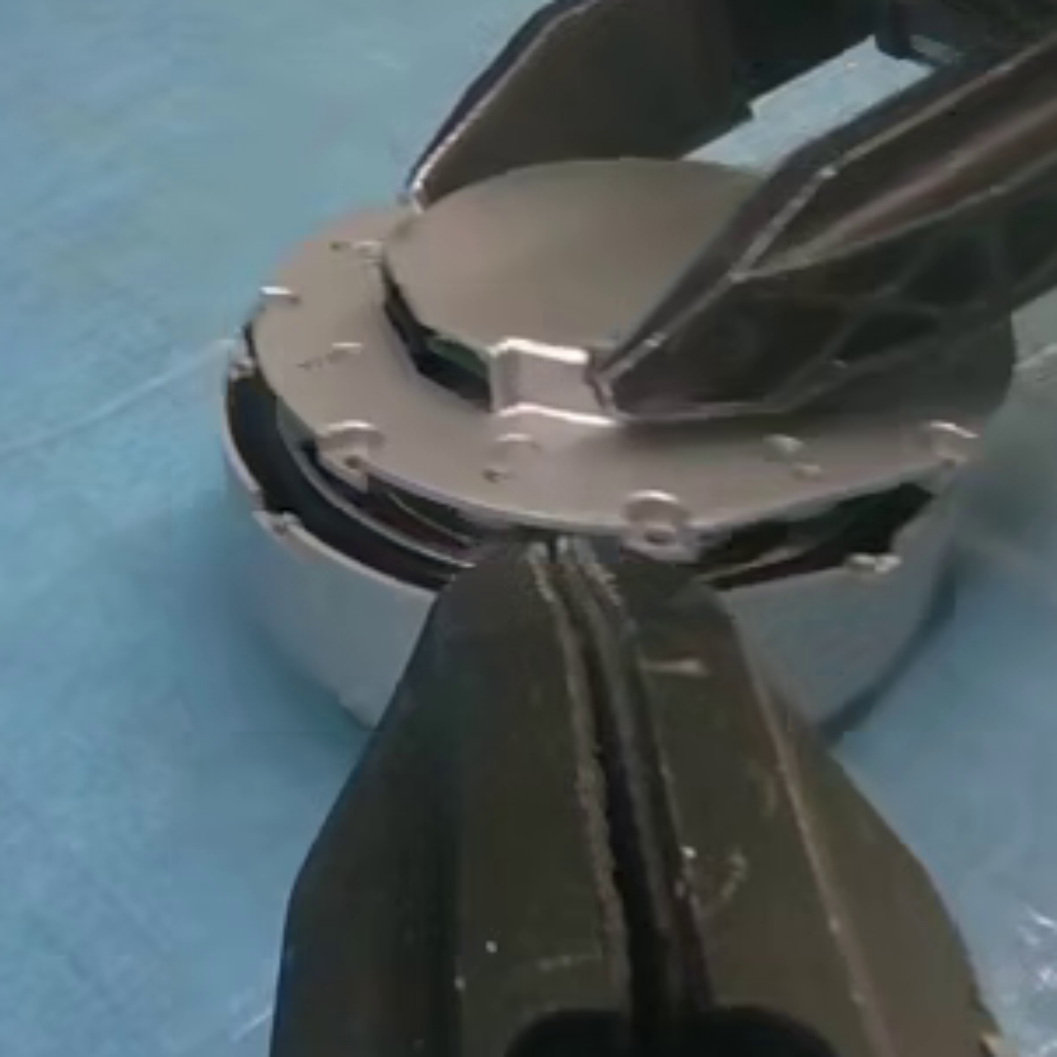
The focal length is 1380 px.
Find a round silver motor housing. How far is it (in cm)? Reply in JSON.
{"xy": [414, 418], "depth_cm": 15.5}
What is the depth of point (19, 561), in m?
0.208
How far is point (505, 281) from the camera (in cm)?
16.5
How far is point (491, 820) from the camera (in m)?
0.066
